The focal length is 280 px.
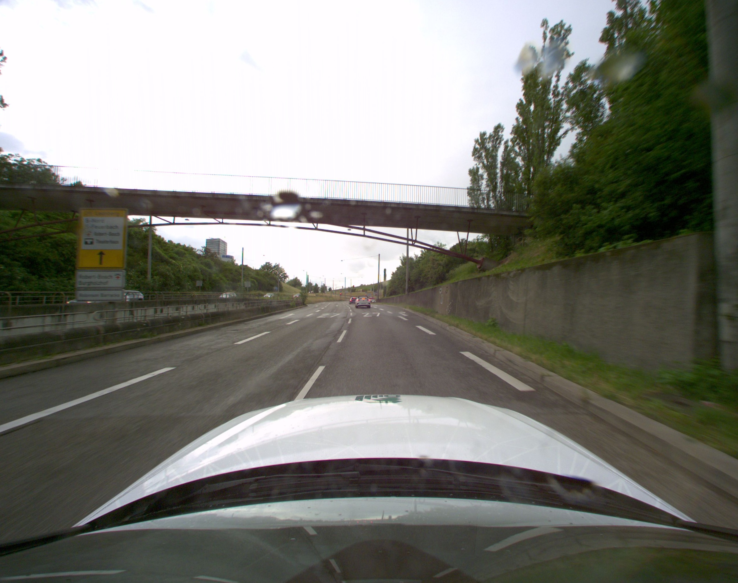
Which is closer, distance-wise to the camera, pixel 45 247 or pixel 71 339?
pixel 71 339

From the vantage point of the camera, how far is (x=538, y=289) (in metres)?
7.61

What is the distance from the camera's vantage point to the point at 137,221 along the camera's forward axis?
9.37 metres

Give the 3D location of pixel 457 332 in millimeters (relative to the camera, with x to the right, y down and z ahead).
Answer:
(3014, 1511, 10026)

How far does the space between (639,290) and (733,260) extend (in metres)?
1.21

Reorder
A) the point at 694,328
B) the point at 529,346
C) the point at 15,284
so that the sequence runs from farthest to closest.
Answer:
the point at 15,284 > the point at 529,346 > the point at 694,328

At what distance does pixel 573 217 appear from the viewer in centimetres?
778

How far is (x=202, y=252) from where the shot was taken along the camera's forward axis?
63997 mm

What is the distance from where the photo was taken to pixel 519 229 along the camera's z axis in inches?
781

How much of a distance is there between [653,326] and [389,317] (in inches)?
542

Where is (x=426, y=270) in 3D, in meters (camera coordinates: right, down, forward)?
(5.71, -2.11, 29.88)

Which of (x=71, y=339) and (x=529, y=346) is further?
(x=71, y=339)

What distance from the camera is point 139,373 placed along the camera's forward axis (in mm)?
5679

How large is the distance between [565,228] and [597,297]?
14.6 feet

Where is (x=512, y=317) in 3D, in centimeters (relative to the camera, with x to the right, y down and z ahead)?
(449, 88, 897)

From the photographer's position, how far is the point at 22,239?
1890cm

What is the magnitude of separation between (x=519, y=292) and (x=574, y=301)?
2.59m

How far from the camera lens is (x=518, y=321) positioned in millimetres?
8549

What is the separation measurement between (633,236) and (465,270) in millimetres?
16327

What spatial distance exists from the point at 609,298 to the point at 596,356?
43.2 inches

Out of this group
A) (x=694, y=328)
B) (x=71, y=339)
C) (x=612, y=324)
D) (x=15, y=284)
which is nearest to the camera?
(x=694, y=328)

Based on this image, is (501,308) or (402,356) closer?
(402,356)

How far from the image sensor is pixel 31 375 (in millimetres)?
5883
